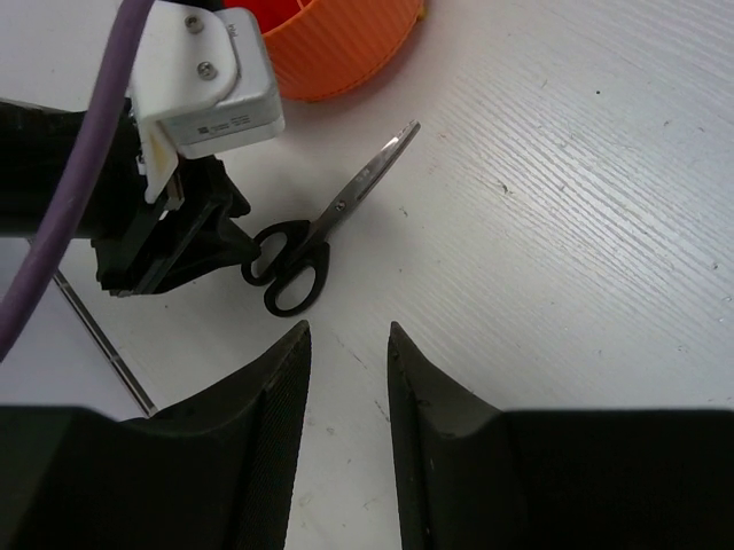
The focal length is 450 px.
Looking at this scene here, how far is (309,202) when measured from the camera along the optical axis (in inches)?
12.22

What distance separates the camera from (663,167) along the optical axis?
0.227 m

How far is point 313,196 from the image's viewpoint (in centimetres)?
30.9

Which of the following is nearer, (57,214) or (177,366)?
(57,214)

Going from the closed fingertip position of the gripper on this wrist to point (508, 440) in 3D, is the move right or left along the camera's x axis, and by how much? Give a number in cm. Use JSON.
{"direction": "right", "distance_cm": 1.7}

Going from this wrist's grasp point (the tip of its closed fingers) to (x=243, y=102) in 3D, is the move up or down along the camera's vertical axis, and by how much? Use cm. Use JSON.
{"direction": "up", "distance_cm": 7.5}

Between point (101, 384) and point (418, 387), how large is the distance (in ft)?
1.264

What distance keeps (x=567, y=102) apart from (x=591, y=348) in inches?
5.33

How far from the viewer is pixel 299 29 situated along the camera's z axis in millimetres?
206

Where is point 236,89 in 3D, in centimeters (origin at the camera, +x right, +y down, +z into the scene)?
(-4.2, -6.2, 14.5)

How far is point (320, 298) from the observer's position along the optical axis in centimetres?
30.4

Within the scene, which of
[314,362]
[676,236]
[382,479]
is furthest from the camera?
[314,362]

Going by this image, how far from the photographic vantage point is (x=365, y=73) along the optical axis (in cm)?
25.7

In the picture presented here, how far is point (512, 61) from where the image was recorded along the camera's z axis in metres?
0.259

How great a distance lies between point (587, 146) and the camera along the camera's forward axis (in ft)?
0.792

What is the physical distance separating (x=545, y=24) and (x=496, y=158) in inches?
3.14

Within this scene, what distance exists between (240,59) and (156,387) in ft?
0.974

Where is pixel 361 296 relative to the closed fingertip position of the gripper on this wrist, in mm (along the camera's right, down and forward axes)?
(3, -7, 142)

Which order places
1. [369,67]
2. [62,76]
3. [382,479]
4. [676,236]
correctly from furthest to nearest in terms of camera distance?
[62,76]
[382,479]
[369,67]
[676,236]

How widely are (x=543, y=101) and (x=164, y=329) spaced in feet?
1.041

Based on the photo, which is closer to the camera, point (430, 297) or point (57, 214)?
point (57, 214)

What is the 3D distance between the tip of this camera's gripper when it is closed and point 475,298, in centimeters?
13.3

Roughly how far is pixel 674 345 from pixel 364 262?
0.176 meters

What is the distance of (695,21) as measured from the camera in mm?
224

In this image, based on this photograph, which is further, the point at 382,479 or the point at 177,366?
the point at 177,366

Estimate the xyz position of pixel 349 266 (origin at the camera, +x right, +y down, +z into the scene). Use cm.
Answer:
(-1.2, -1.0, 29.6)

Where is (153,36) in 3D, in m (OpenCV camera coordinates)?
(-0.069, -0.079, 0.142)
